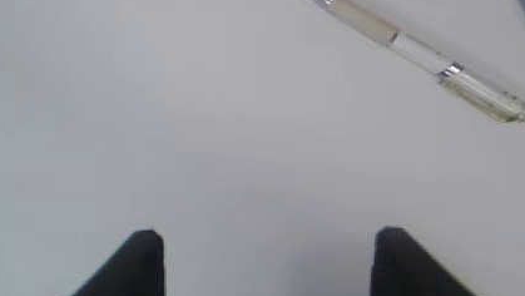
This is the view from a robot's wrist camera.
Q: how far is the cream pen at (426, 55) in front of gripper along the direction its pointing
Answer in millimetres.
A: 220
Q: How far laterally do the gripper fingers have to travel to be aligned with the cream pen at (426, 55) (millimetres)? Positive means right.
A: 88
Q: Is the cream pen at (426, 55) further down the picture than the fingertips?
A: no
